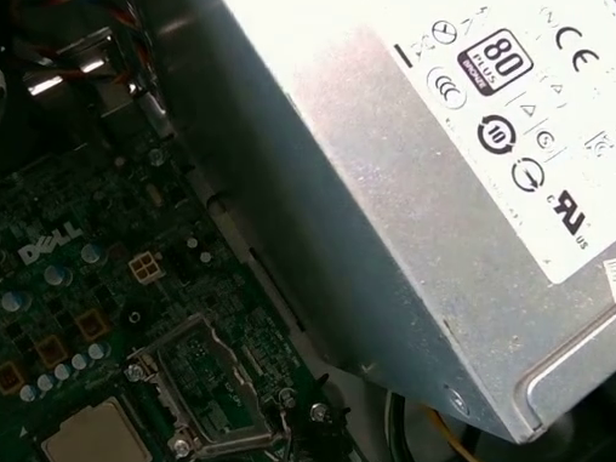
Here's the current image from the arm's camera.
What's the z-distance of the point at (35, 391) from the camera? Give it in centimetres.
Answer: 18.2 centimetres
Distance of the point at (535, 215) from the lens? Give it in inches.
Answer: 3.1 inches
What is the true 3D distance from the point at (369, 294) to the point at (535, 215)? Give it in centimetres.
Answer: 3.4 centimetres
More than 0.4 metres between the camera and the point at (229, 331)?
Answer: nope
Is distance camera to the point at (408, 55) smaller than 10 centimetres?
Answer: yep
